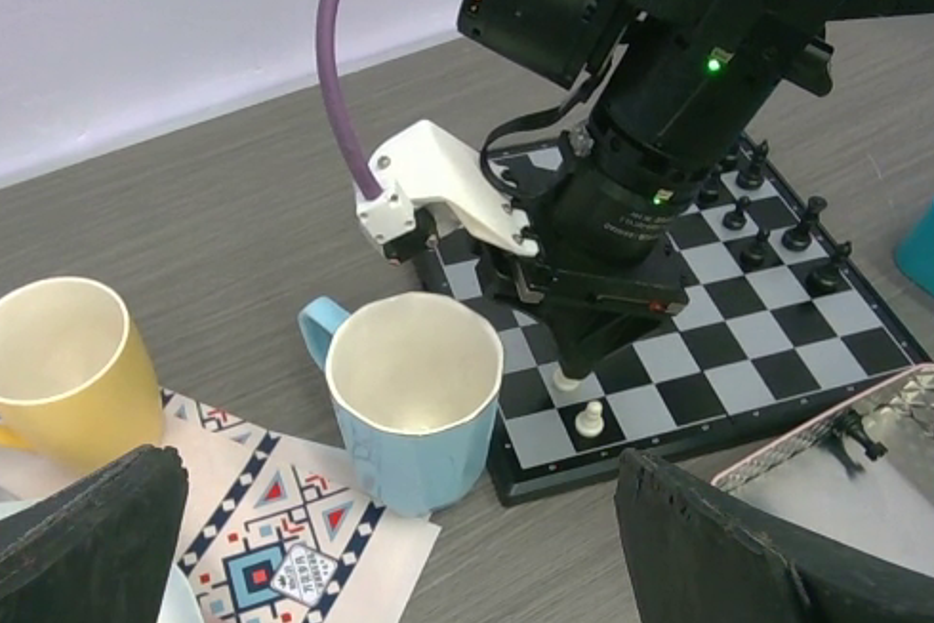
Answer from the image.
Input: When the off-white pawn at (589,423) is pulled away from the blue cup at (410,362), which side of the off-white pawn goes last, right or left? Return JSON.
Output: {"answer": "left"}
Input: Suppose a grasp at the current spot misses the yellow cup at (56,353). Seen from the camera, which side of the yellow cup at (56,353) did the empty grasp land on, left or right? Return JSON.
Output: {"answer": "right"}
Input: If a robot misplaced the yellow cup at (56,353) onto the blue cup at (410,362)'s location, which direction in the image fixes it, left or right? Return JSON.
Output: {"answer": "left"}
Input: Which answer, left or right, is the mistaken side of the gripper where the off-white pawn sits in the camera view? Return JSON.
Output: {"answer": "left"}
